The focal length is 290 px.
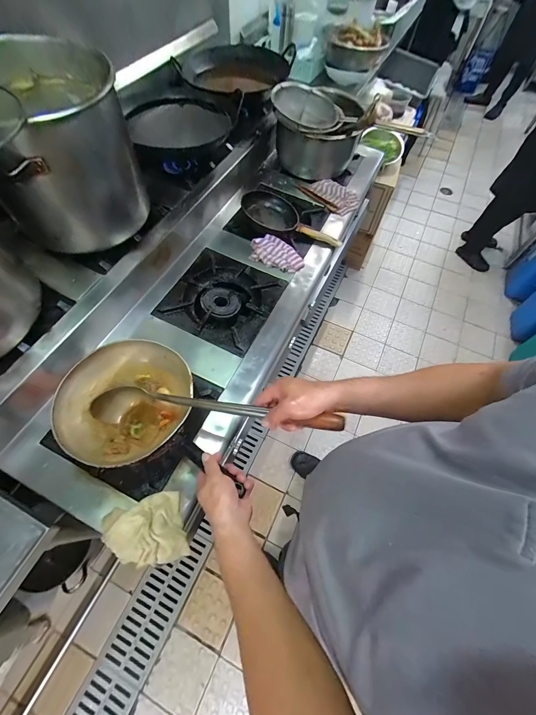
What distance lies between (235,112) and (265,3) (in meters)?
0.897

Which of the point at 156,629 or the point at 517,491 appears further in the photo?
the point at 156,629

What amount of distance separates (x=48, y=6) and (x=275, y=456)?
210.9 cm

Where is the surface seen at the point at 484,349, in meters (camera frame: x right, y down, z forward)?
(1.338, -0.050, 1.780)

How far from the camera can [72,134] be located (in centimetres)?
62.7

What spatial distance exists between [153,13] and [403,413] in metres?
1.815

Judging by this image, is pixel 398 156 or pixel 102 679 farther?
pixel 398 156

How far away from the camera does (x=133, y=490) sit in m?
0.627

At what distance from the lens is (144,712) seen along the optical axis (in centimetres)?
103.1

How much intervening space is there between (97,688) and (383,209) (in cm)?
249.3

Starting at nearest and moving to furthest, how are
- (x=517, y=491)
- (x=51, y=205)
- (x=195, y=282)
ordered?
1. (x=517, y=491)
2. (x=51, y=205)
3. (x=195, y=282)

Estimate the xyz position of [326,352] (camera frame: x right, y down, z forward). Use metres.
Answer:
(0.351, -0.027, 1.717)

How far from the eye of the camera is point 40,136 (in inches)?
23.52

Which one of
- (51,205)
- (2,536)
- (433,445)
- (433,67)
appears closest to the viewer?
(433,445)

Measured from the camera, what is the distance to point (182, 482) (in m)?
0.639

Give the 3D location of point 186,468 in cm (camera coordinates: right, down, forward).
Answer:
(-18.5, 25.2, 65.2)

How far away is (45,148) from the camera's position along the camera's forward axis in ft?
2.019

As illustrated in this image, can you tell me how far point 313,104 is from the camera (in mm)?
1085

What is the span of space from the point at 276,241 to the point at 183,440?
0.705 metres

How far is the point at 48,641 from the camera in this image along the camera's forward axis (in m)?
1.085

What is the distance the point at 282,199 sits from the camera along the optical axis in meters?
1.085

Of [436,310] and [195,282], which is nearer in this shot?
[195,282]

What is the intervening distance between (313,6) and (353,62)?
28.5 cm
